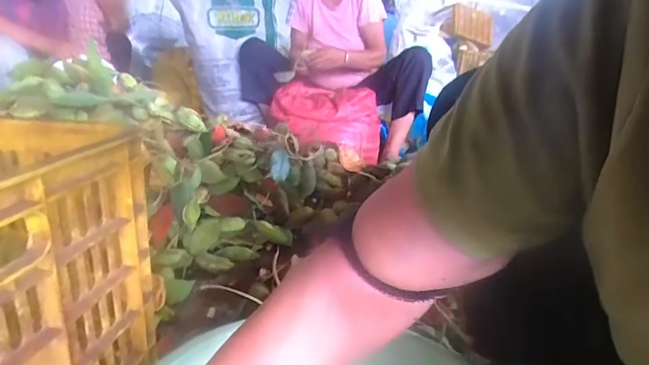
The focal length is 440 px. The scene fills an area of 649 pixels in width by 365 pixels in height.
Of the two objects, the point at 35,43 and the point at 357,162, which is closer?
the point at 357,162

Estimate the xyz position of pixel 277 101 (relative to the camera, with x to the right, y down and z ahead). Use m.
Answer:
(-0.154, -0.263, 1.436)

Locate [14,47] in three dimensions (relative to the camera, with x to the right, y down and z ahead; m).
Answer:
(-0.814, -0.354, 1.156)

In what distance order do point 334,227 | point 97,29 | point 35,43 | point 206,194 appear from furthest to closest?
point 97,29
point 35,43
point 334,227
point 206,194

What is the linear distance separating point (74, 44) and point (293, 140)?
897 mm

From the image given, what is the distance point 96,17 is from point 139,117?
88.6 centimetres

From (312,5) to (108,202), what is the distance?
122.7 cm

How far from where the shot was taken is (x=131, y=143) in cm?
43.3

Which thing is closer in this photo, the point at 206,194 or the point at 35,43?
the point at 206,194

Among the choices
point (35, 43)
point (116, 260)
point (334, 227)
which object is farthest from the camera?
point (35, 43)

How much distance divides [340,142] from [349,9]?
0.441 meters

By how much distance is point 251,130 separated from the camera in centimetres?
107.6

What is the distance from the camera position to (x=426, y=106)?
5.437 feet

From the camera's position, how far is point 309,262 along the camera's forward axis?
11.19 inches

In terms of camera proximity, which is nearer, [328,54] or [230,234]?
[230,234]

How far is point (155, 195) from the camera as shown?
2.587ft

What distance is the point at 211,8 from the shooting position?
1.544m

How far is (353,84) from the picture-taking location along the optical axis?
1.721 metres

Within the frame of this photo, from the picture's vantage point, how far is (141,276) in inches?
18.17

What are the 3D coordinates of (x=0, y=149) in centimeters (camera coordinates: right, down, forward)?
(-34.5, -3.5, 46.8)

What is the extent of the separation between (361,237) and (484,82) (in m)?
0.107

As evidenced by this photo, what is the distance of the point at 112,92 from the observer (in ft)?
2.847

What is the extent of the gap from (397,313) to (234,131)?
0.862 m
